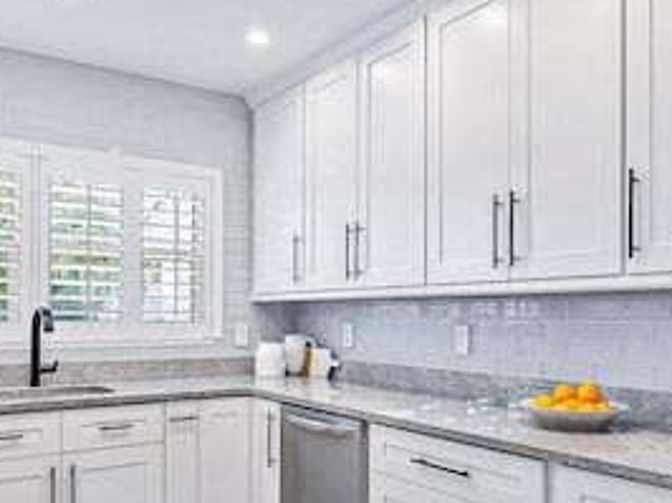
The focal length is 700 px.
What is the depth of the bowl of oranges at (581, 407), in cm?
226.0
